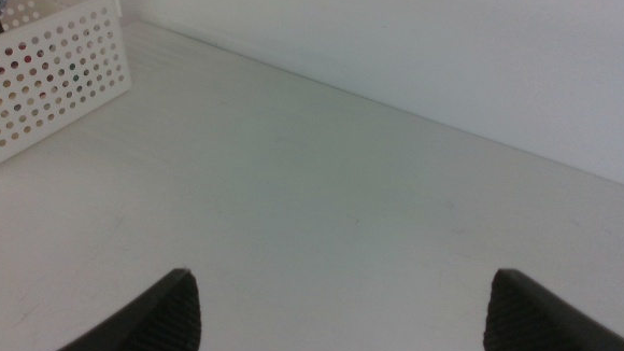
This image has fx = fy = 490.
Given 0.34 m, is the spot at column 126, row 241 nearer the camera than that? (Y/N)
N
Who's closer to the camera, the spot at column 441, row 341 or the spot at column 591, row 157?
spot at column 441, row 341
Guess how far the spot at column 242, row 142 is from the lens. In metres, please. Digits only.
0.611
